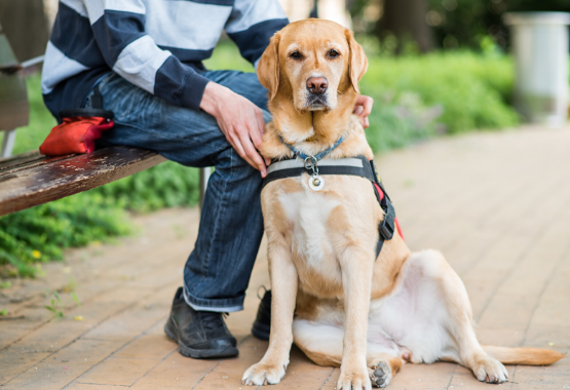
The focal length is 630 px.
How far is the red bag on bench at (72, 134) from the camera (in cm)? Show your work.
Endpoints: (40, 152), (112, 113)
Real size ≈ 36.7 cm
Size in the image = sqrt((112 - 40)^2 + (152 - 113)^2) = 82 px
Distance = focal length * real size / size in the image = 630 * 36.7 / 82 = 282.0 cm
